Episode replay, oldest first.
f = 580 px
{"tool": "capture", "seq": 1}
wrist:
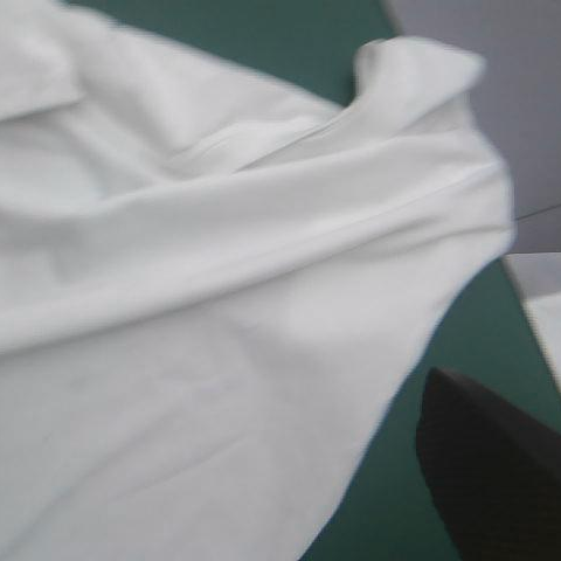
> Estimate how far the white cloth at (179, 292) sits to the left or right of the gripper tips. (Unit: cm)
1.4 left
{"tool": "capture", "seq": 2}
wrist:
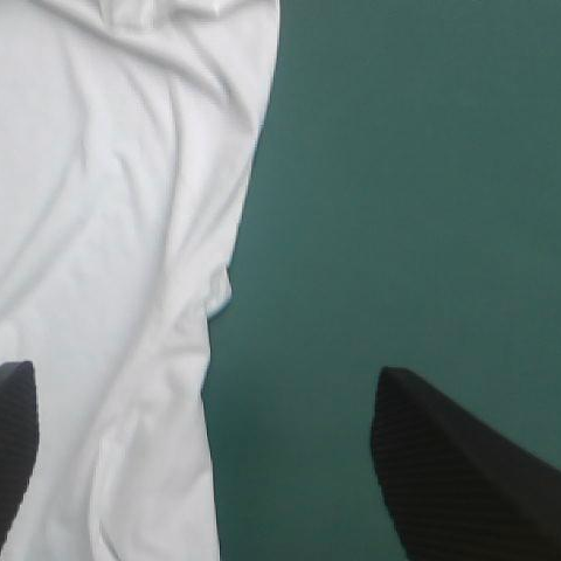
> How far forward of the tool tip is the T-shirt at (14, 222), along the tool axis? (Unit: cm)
28.9
